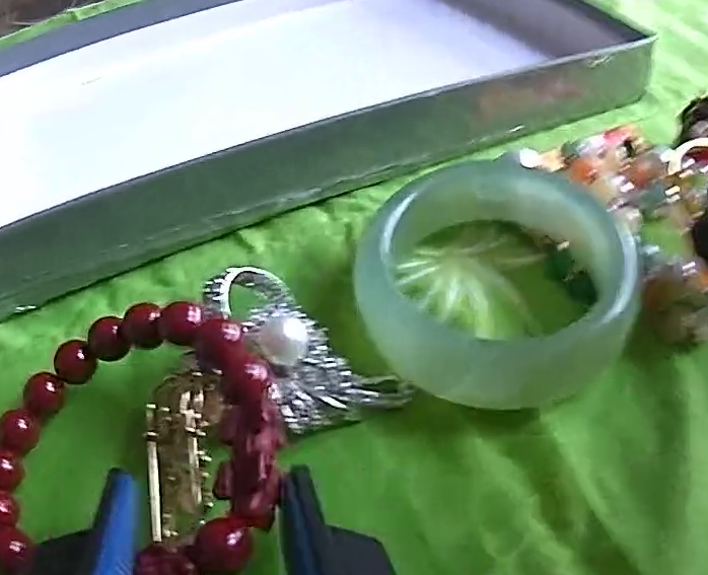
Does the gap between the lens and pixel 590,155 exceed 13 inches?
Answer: no
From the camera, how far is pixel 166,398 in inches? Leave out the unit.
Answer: 5.5
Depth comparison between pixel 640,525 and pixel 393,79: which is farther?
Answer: pixel 393,79
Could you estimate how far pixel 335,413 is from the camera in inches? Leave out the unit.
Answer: 5.7
